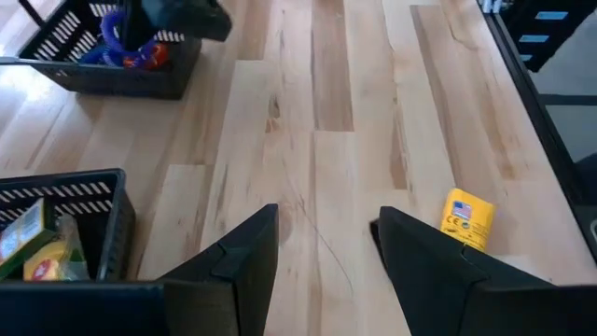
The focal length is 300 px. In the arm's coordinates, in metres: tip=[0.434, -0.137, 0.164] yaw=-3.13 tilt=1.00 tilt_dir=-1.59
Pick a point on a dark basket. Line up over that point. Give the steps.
Dark basket: pixel (86, 194)
Where the gripper would land: (306, 312)
Error right in the image ≈ -0.173 m
Error up in the image ≈ 0.075 m
Image right, in the arm's axes = (cos(yaw), sin(yaw)) = (cos(-3.13), sin(-3.13)) = (-1.000, -0.012)
Image up, in the arm's axes = (-sin(yaw), cos(yaw)) = (0.012, -1.000)
Move = error right · image right + error up · image up = -0.173 · (-1.000, -0.012) + 0.075 · (0.012, -1.000) = (0.174, -0.073) m
Goal = tip + move = (0.434, -0.137) + (0.174, -0.073) = (0.608, -0.210) m
Distance to move = √(0.174² + (-0.073)²) = 0.189 m
Lined up before moving (within 0.02 m)? 0.189 ≥ 0.02, so no
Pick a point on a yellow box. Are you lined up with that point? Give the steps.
Yellow box: pixel (467, 218)
Where the gripper would land: (306, 312)
Error right in the image ≈ 0.126 m
Error up in the image ≈ 0.063 m
Image right, in the arm's axes = (cos(yaw), sin(yaw)) = (cos(-3.13), sin(-3.13)) = (-1.000, -0.012)
Image up, in the arm's axes = (-sin(yaw), cos(yaw)) = (0.012, -1.000)
Move = error right · image right + error up · image up = 0.126 · (-1.000, -0.012) + 0.063 · (0.012, -1.000) = (-0.125, -0.065) m
Goal = tip + move = (0.434, -0.137) + (-0.125, -0.065) = (0.309, -0.202) m
Distance to move = √((-0.125)² + (-0.065)²) = 0.141 m
Lined up (within 0.02 m)? 0.141 ≥ 0.02, so no
